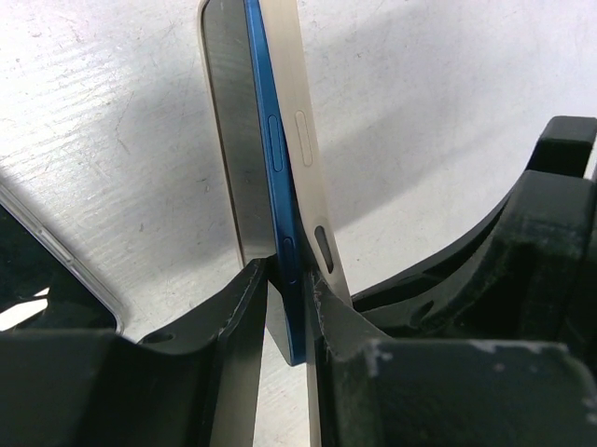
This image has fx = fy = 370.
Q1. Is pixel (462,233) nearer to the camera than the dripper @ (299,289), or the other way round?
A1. not in this picture

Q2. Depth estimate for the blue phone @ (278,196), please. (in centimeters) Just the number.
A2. 13.2

